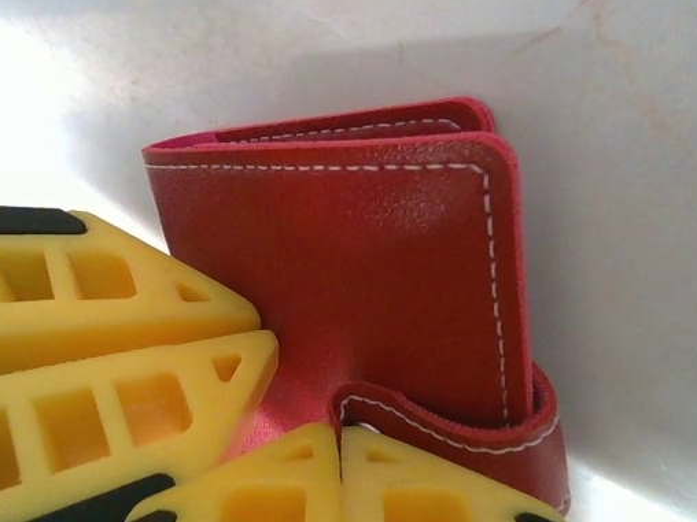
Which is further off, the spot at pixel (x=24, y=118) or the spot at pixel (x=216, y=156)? spot at pixel (x=24, y=118)
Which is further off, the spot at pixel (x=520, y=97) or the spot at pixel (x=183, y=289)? spot at pixel (x=183, y=289)
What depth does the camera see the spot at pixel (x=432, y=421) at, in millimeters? 80
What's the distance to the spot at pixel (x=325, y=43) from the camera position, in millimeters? 90
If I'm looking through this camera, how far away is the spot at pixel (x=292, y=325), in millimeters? 96
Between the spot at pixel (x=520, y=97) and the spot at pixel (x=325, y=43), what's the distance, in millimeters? 34
